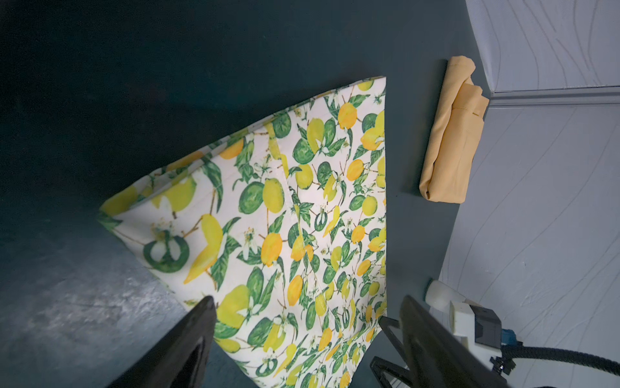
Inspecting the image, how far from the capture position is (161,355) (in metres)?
0.064

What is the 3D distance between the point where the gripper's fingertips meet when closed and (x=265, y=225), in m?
0.062

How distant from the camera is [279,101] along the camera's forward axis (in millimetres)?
161

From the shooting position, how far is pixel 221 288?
122 millimetres

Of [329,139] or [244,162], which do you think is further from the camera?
[329,139]

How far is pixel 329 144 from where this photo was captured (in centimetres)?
18.4

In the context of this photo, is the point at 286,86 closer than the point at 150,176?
No

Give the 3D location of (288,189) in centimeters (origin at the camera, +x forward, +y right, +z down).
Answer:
(15.7, -1.3, 0.1)

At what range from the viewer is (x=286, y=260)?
0.163m

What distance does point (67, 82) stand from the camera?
0.303 ft

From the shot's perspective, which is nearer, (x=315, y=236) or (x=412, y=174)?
(x=315, y=236)

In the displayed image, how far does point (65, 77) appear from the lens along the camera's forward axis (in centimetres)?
9.2

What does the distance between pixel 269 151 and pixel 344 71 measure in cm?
11.3

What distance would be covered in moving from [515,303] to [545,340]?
0.247ft

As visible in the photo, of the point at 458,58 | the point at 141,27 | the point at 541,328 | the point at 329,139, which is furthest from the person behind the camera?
the point at 541,328

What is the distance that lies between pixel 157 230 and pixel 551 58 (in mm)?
673

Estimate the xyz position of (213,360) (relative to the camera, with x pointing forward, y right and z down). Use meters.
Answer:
(0.169, -0.072, 0.125)

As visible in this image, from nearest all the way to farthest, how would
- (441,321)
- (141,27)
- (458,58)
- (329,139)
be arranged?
(141,27)
(329,139)
(458,58)
(441,321)

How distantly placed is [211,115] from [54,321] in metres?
0.123

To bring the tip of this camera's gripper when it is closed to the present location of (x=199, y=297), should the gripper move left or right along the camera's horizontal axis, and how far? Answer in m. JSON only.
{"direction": "left", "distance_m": 0.055}

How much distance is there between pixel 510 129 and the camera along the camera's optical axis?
0.552 metres

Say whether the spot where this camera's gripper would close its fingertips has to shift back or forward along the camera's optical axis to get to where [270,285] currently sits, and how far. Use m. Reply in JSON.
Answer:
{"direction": "forward", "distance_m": 0.058}

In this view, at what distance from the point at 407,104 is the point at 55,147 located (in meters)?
0.319

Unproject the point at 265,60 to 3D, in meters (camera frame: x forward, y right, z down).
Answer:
(0.148, -0.028, -0.081)

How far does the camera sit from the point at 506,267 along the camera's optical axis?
528mm

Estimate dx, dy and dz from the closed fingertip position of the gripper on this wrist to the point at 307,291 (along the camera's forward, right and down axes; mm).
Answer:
(95, 1, 33)

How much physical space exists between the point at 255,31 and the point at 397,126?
20.6 centimetres
